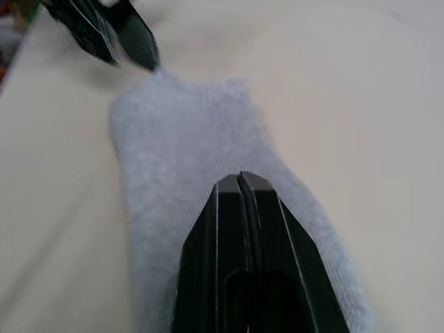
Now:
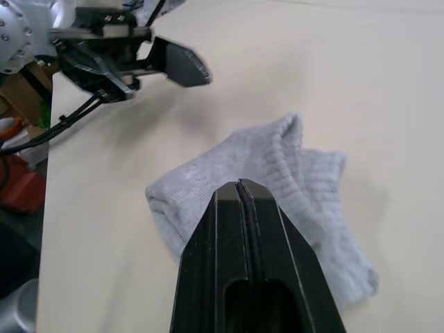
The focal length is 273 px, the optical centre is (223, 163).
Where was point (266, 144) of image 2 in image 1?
moved
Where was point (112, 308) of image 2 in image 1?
out of view
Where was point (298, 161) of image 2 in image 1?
moved
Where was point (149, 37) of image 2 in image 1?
moved
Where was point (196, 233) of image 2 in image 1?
on the gripper
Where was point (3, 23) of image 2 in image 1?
out of view
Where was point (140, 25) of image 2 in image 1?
out of view
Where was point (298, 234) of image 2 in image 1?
on the gripper
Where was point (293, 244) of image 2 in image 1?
on the gripper
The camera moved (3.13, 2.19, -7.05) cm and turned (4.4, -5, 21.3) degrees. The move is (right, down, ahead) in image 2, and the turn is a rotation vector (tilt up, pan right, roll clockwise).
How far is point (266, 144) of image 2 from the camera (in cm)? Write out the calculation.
Match in image 1: it moved, so can't triangulate
Estimated depth ≈ 15.0 cm
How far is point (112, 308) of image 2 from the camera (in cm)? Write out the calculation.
Match in image 1: out of view, so can't triangulate
Estimated depth ≈ 15.5 cm
